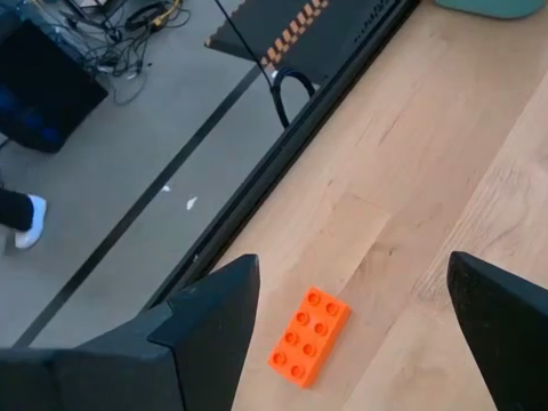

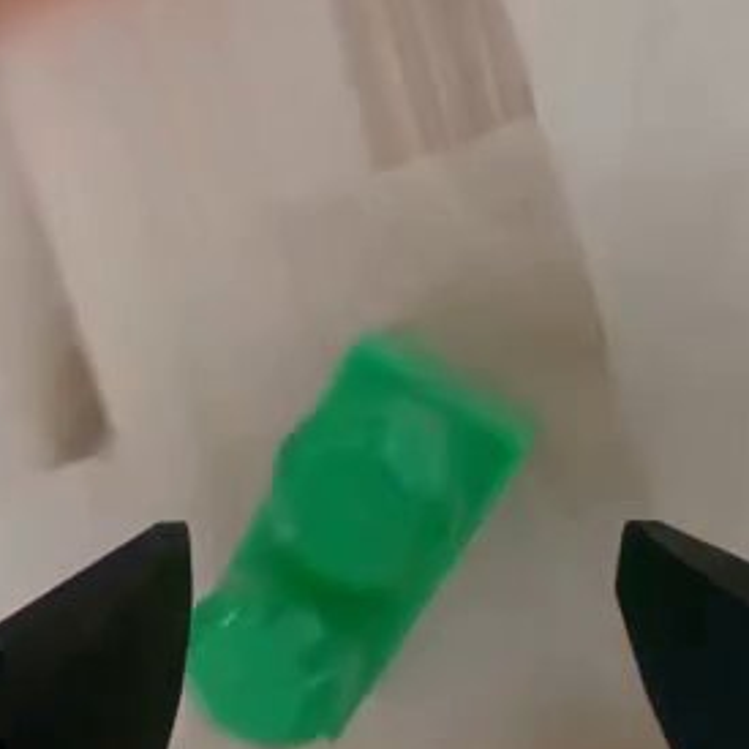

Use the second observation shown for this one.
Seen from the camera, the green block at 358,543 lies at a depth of 12.2 cm.
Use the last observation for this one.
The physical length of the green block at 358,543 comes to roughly 6.3 cm.
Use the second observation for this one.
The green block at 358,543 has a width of 2.8 cm.
